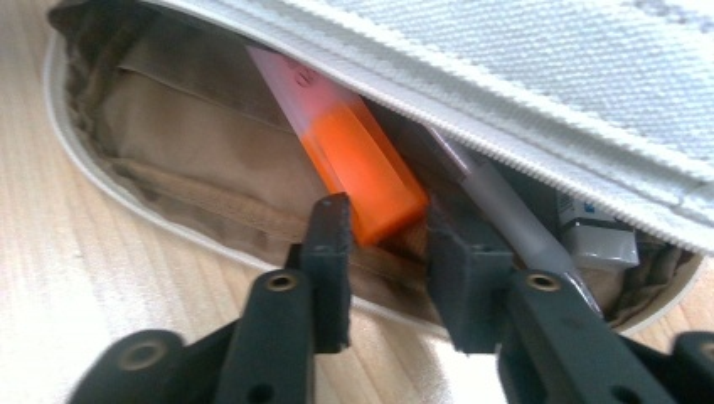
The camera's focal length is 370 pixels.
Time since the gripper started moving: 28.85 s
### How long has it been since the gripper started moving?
28.85 s

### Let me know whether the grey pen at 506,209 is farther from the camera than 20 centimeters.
No

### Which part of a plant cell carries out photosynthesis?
The chloroplast

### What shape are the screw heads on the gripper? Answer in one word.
Round

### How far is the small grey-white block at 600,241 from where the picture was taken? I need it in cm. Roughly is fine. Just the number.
11

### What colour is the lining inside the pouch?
Brown

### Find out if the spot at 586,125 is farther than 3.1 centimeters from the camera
Yes

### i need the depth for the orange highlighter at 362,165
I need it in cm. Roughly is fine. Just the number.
10

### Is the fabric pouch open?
Yes, it is open.

